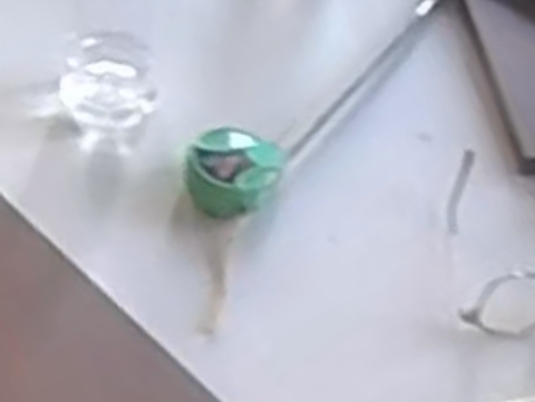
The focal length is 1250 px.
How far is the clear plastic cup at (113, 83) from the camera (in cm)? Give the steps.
Edges: (107, 31), (106, 135)
Physical span: about 7.6 cm
Span in pixels = sqrt((107 - 106)^2 + (135 - 31)^2) = 104 px
Depth = focal length * physical span / span in pixels = 1250 * 7.6 / 104 = 91.3 cm
